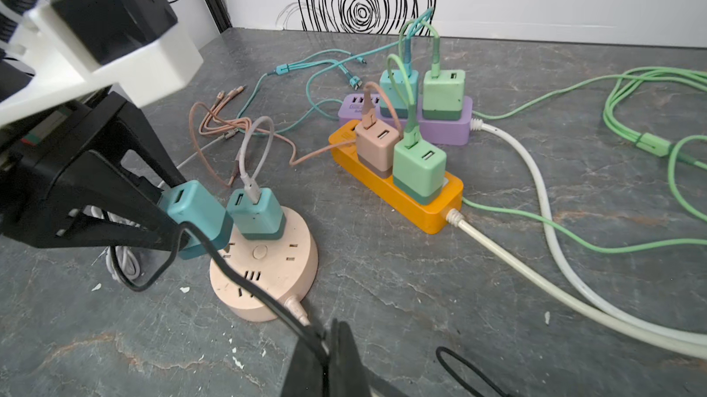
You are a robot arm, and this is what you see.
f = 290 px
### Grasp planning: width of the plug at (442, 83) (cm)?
4.1 cm

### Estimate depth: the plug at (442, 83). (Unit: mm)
303 mm

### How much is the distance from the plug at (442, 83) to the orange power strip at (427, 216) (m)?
0.132 m

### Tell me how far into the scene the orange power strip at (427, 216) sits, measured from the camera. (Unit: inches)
10.5 in

